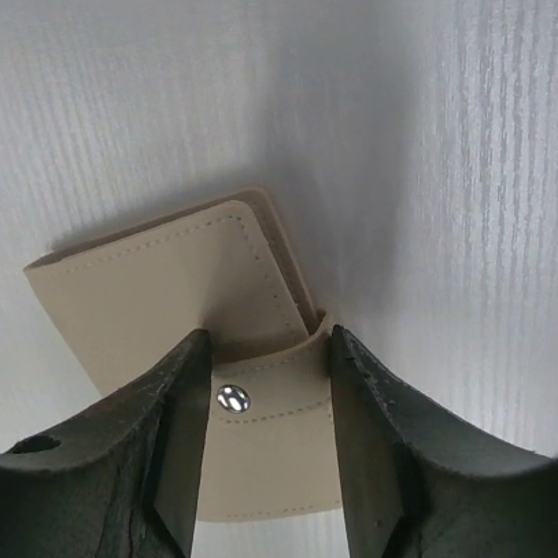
Would the horizontal pixel coordinate of the centre be larger than that of the card holder at (x=177, y=294)?
(a) no (b) yes
(b) yes
With pixel columns counted from the left edge, is the centre column minus the card holder at (x=177, y=294)'s column negative or positive?
(a) negative (b) positive
(b) positive
